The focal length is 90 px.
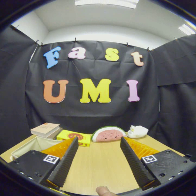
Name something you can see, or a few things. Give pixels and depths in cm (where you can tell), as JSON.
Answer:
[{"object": "yellow flat box", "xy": [82, 139], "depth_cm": 62.2}, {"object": "open cream fabric storage box", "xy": [34, 148]}, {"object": "small white plush", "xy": [137, 131], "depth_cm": 66.5}, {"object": "watermelon-slice toy", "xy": [108, 133], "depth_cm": 65.9}, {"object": "wooden table", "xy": [97, 163], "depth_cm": 35.9}]

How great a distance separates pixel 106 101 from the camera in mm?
1007

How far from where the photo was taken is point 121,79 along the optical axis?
3.438 ft

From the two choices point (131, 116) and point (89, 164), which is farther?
point (131, 116)

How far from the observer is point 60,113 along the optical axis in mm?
946

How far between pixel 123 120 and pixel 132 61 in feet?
3.090

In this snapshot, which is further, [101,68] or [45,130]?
[101,68]

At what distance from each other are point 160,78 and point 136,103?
1.957 feet

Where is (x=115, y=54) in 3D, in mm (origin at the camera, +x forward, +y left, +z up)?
(1071, -241, 706)

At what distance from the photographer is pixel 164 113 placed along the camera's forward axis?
36.78 inches

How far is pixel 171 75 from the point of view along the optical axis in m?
0.806

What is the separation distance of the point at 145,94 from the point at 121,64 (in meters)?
0.564

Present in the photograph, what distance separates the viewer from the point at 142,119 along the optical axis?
1.023 metres

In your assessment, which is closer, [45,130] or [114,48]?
[45,130]

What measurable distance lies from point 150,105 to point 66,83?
1.136 meters

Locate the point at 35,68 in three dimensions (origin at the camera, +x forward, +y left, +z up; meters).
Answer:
(0.983, 0.929, 0.494)

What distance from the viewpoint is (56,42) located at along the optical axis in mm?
1046

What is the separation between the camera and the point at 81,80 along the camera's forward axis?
101.1 cm
